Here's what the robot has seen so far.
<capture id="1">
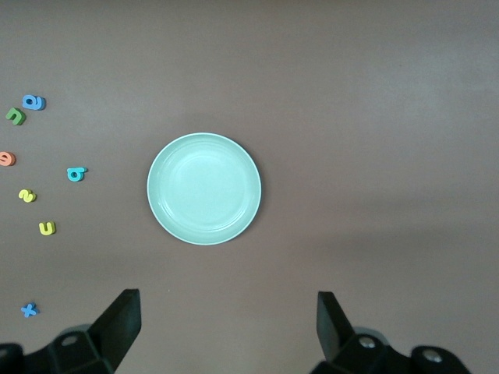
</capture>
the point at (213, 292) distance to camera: 0.582 meters
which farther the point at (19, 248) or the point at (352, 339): the point at (19, 248)
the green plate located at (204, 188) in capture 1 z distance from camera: 0.544 meters
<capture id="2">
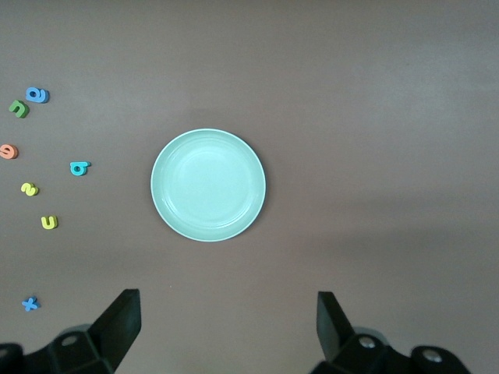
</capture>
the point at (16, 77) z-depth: 0.521 meters
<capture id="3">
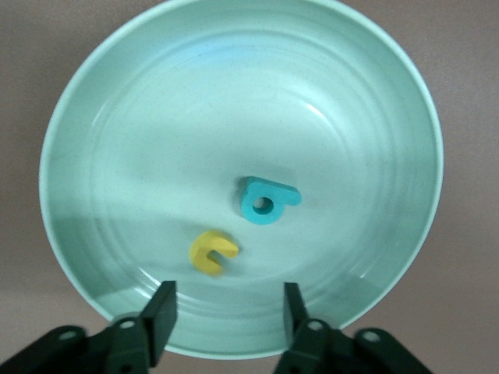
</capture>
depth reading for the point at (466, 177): 0.192 meters
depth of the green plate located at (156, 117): 0.143 meters
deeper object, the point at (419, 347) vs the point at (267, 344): the point at (419, 347)
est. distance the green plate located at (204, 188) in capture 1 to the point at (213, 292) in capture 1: 0.205 meters
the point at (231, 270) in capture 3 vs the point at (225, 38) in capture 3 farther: the point at (231, 270) in capture 3
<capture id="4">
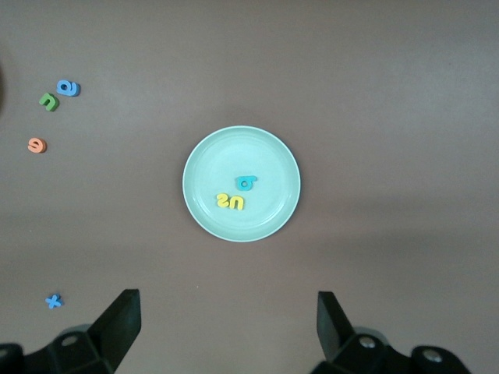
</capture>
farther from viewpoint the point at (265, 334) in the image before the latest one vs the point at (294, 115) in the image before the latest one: the point at (265, 334) in the image before the latest one
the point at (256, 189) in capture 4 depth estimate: 0.529 meters
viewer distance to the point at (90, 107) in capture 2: 0.528 meters
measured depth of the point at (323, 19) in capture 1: 0.503 meters
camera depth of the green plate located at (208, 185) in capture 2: 0.541 meters
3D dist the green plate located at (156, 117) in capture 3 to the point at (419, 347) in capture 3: 0.268 meters
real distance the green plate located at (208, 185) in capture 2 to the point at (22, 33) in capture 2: 0.406 meters
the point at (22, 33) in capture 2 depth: 0.509 meters
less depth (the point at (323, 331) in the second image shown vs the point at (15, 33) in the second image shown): the point at (323, 331) in the second image shown
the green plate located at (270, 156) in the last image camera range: 0.516 meters
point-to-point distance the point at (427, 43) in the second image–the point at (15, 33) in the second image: 0.696 meters
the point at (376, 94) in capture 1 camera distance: 0.520 meters
